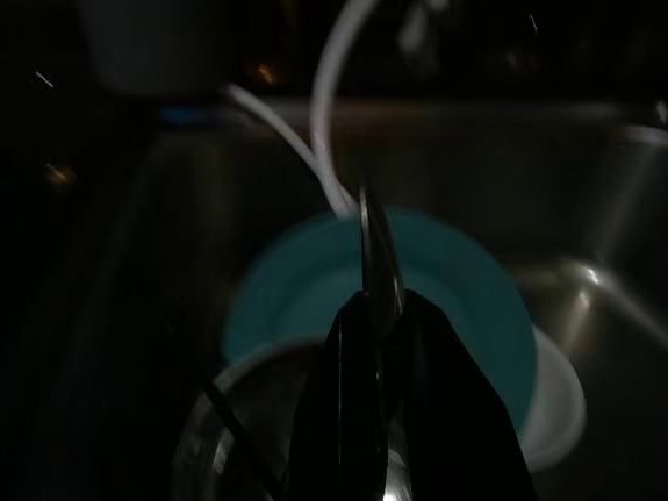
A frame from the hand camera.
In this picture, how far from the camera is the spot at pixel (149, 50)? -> 35.5 centimetres
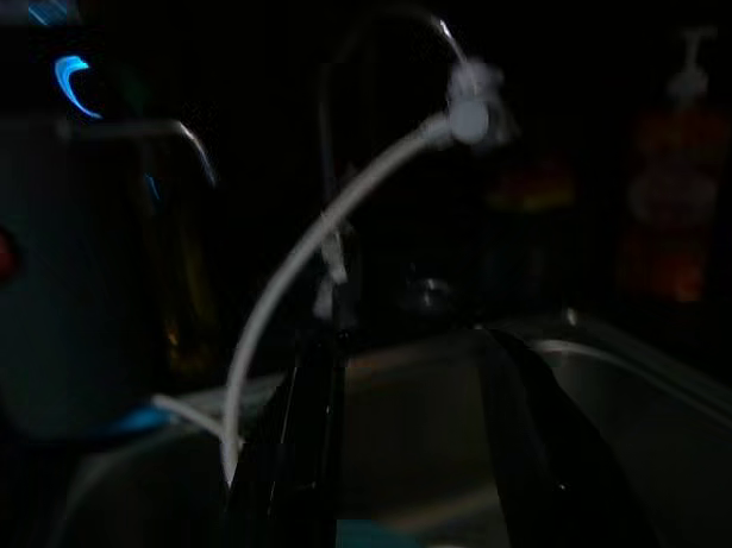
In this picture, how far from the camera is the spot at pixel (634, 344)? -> 49.4 centimetres
